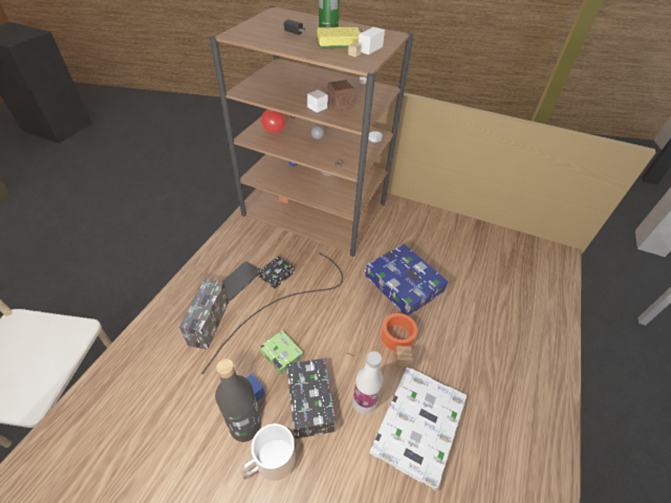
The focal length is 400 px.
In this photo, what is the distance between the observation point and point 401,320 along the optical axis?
3.745 feet

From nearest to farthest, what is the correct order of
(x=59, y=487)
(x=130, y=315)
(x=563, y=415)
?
(x=59, y=487), (x=563, y=415), (x=130, y=315)

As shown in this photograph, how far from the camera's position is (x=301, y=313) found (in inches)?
46.41

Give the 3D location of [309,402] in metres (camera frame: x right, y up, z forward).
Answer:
(-0.060, -0.355, 0.935)

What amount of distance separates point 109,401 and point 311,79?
1.044 m

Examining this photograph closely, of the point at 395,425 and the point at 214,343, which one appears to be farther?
the point at 214,343

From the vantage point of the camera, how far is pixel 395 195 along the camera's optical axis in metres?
1.572

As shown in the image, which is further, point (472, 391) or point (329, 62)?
point (472, 391)

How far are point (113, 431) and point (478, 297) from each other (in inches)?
41.44

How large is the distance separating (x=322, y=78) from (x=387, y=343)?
0.815m

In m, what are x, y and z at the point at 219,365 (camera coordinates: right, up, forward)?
(-0.214, -0.210, 0.738)

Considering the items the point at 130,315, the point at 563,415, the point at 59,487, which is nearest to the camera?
the point at 59,487

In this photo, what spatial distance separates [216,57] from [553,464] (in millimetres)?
1296

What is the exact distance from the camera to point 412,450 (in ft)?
3.000

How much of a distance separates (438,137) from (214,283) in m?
0.861

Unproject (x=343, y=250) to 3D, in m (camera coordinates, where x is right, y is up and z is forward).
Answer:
(0.027, 0.002, 1.356)

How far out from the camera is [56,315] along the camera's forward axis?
1680mm

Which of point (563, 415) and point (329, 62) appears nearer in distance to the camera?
point (329, 62)

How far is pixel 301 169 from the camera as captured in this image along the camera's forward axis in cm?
140.3

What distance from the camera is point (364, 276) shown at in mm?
1286

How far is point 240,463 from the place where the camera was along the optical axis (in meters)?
0.900

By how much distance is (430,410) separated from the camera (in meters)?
0.978

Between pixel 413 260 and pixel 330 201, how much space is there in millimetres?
325
